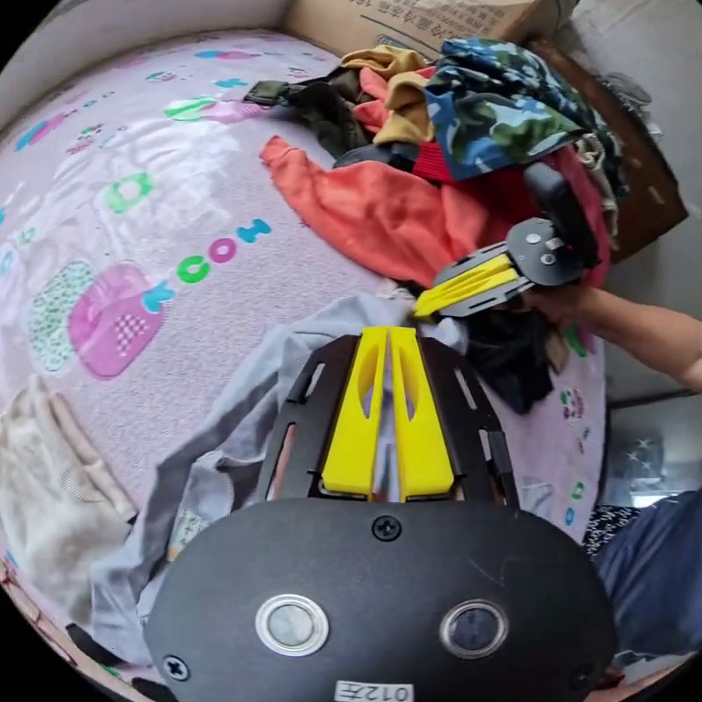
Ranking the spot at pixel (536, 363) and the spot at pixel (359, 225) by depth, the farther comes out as the spot at pixel (536, 363).
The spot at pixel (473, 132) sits 254 mm from the camera.
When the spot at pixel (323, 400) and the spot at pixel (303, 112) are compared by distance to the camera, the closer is the spot at pixel (323, 400).
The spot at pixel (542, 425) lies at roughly 424 mm from the camera.
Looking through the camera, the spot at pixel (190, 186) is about 323 mm away.
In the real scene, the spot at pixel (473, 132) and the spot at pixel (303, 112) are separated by 402 mm, point to point.
